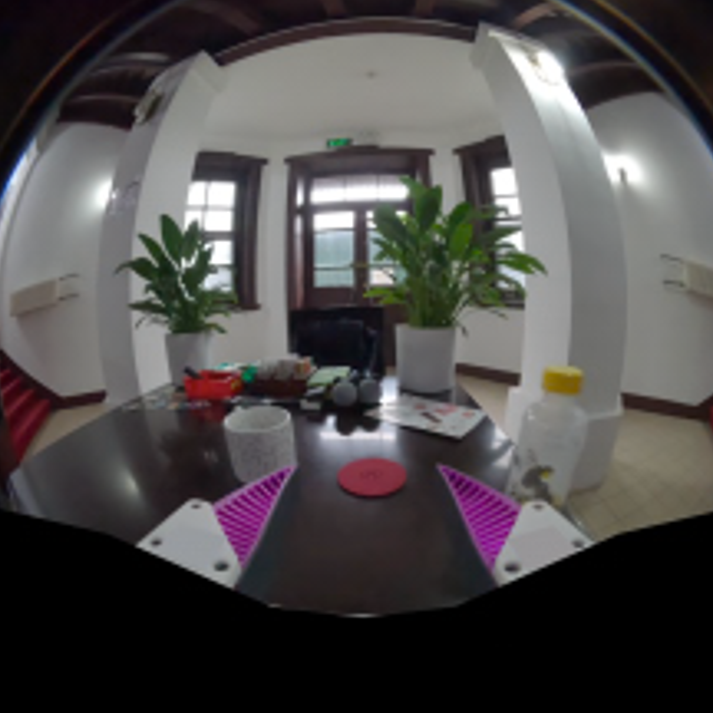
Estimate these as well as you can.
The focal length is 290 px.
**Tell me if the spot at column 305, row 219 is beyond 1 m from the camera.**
yes

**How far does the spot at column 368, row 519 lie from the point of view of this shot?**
roughly 0.21 m

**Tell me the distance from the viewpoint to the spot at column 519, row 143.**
roughly 0.78 m

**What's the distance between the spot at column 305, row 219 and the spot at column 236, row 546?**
roughly 3.48 m

